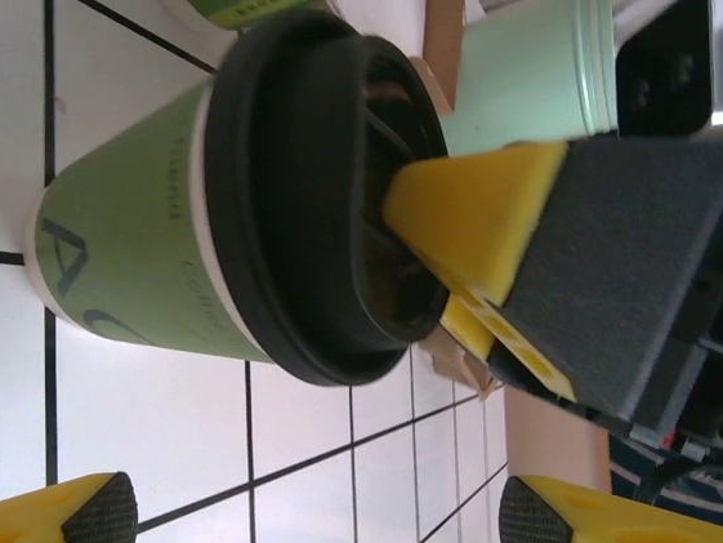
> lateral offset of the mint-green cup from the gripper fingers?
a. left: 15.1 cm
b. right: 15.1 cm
b
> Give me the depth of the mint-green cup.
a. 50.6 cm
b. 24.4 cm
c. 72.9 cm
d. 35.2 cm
d
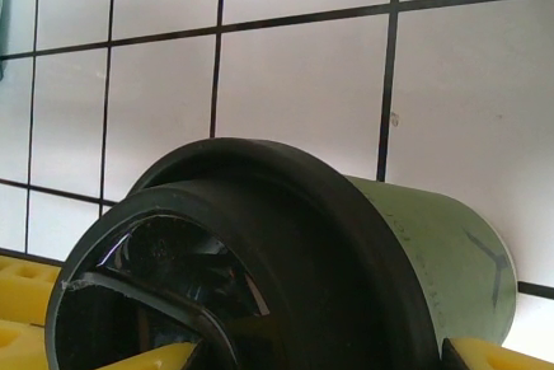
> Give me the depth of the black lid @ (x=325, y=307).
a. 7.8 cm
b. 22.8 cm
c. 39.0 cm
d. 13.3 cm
a
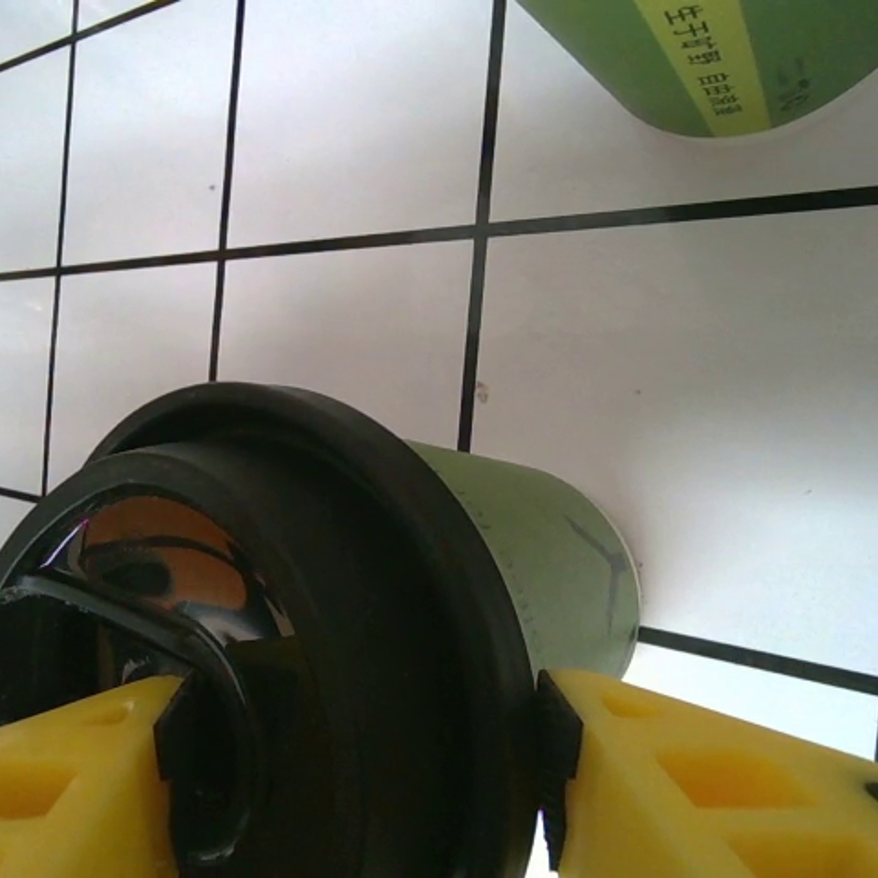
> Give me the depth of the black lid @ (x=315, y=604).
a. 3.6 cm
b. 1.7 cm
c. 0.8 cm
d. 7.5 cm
d
